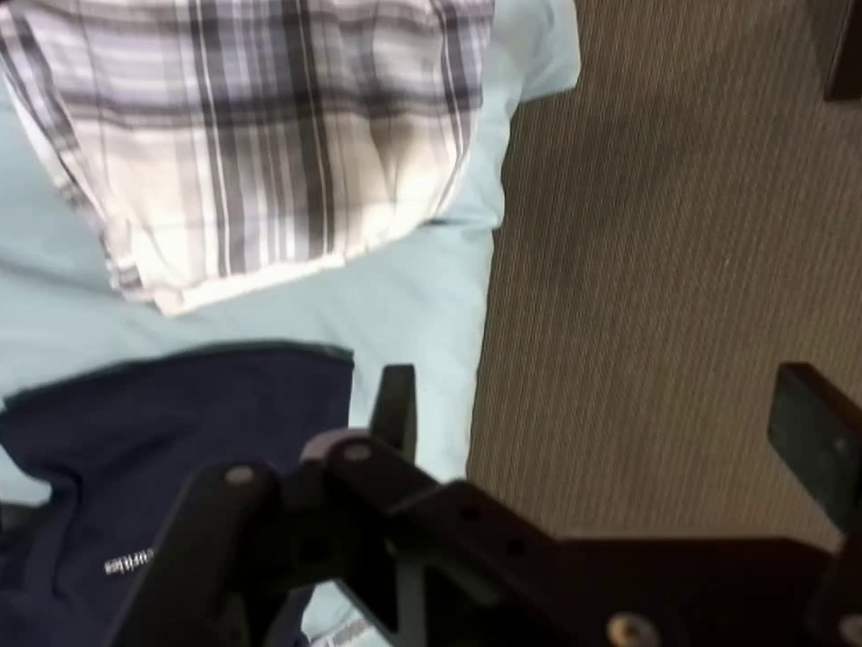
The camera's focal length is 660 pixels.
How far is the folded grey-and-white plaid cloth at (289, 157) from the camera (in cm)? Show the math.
True size ~ 23.9 cm
Opposite edges: (40, 157), (464, 157)
Size in pixels = 464 - 40 = 424 px
Depth = focal length * true size / size in pixels = 660 * 23.9 / 424 = 37.2 cm
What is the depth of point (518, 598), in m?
0.075
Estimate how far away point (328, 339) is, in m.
0.451
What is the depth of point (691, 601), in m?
0.084
